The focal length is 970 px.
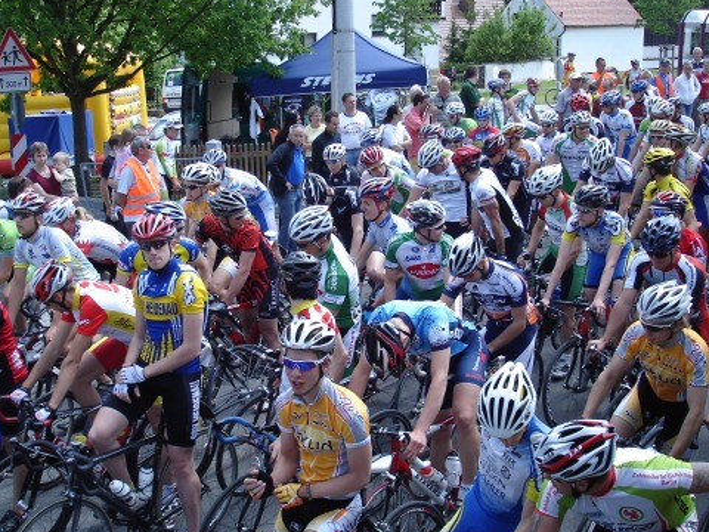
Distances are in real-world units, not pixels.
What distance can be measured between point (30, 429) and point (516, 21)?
6379cm

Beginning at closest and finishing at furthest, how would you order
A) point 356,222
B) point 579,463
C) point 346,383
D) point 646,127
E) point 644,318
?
1. point 579,463
2. point 644,318
3. point 346,383
4. point 356,222
5. point 646,127

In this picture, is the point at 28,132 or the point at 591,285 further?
the point at 28,132

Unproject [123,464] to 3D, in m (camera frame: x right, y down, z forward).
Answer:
(-1.47, 1.26, 6.17)

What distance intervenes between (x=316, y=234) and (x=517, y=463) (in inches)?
112

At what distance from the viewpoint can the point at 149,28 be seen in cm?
1652

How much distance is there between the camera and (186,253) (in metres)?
8.47

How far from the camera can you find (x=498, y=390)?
4522 millimetres

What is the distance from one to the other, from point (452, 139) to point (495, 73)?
51.6 m

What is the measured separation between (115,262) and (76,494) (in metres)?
4.30

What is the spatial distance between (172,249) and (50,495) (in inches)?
81.4

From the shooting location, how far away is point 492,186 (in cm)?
980

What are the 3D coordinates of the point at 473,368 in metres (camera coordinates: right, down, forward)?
(0.74, 0.64, 6.08)

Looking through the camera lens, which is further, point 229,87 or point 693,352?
point 229,87

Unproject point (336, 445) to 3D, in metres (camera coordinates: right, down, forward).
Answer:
(-0.09, 0.88, 4.77)

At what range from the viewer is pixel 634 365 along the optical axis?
718 centimetres

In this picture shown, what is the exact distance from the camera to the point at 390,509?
220 inches

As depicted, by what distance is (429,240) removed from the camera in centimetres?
771

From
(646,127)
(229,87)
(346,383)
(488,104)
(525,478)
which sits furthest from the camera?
(229,87)

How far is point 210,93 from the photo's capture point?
70.3ft

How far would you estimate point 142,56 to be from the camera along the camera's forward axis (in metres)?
17.9

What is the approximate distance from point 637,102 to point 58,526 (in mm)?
15234

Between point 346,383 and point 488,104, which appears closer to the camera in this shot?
point 346,383
